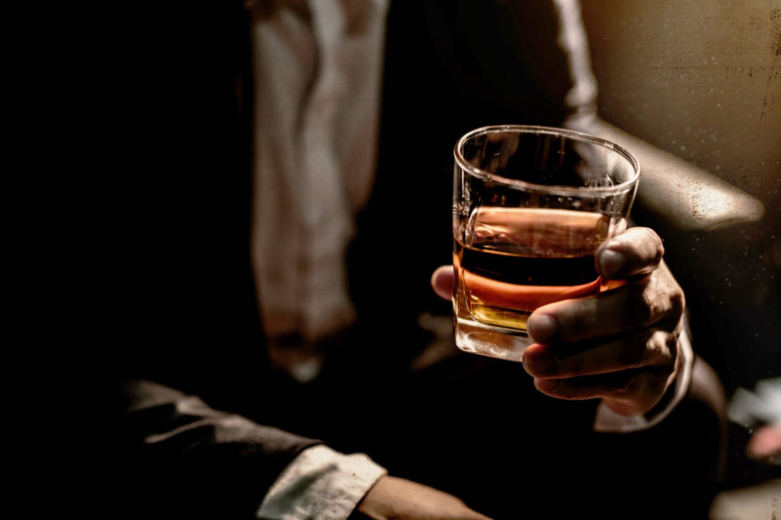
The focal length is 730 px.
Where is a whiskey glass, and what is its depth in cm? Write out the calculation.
Pixel: (530, 226)
Edges: (469, 350), (577, 132)
Size in pixels = sqrt((577 - 469)**2 + (350 - 132)**2) = 243 px
Actual size ~ 10.7 cm
Distance = focal length * actual size / size in pixels = 730 * 10.7 / 243 = 32.1 cm
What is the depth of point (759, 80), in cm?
39.7
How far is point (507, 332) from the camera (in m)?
0.326
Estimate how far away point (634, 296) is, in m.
0.321
